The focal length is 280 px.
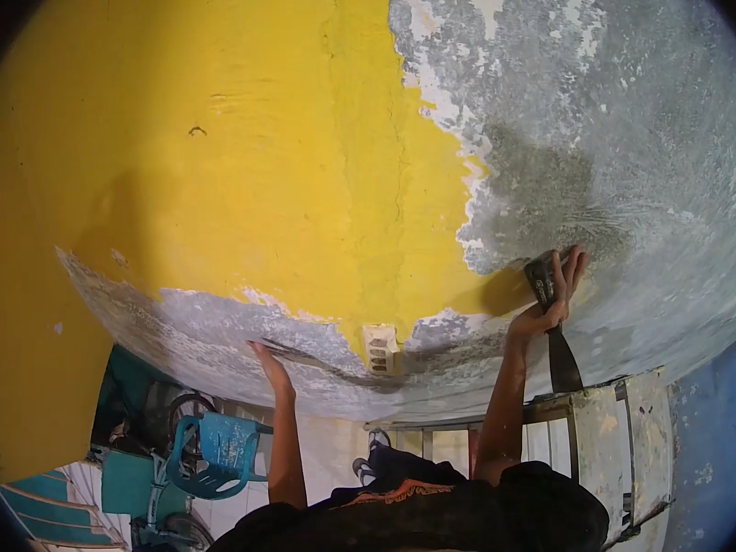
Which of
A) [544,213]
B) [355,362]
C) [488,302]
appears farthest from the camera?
[355,362]

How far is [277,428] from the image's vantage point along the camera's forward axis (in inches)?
18.51

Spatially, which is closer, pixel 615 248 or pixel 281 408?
pixel 615 248

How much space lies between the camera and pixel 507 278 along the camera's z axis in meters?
0.358

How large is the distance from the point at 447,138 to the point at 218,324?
59.0 cm

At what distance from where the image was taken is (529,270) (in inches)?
12.34

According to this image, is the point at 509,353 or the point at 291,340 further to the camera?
the point at 291,340

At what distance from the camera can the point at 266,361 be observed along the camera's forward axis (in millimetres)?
553

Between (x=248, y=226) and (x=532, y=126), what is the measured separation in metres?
0.316

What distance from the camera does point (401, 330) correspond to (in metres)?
0.498

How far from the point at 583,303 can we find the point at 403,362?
16.53 inches

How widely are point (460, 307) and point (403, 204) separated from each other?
0.227 m

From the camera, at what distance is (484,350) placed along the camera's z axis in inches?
22.07

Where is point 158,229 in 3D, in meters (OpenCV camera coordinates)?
(-0.304, -0.069, 0.324)

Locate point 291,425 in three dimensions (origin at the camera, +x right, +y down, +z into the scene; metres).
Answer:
(-0.155, 0.299, 0.498)

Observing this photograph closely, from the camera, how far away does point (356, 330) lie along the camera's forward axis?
50.9 centimetres

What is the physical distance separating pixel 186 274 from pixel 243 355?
0.420m

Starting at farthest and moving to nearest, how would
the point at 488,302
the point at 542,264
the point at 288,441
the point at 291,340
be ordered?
1. the point at 291,340
2. the point at 288,441
3. the point at 488,302
4. the point at 542,264

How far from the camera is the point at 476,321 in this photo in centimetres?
46.1

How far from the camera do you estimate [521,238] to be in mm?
291

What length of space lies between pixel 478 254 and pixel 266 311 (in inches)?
14.46

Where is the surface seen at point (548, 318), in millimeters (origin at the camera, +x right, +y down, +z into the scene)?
(221, 52, 295)

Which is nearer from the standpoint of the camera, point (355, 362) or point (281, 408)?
point (281, 408)
